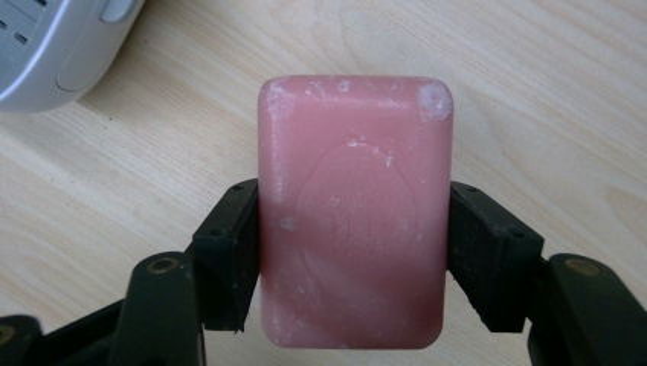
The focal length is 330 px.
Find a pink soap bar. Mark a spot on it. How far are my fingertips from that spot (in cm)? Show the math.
Where the fingertips would meet: at (349, 202), depth ≈ 11.2 cm
Pink soap bar: at (356, 130), depth ≈ 7.9 cm
Ahead = object depth − fingertip depth = 7.9 − 11.2 = -3.3 cm
Right of the fingertips ≈ -0.1 cm
Down from the fingertips ≈ -1.9 cm
Total distance = √(ahead² + right² + down²) = √((-3.3)² + (-0.1)² + (-1.9)²) = 3.8 cm
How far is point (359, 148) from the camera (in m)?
0.079
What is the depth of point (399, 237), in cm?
8.1
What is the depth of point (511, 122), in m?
0.161
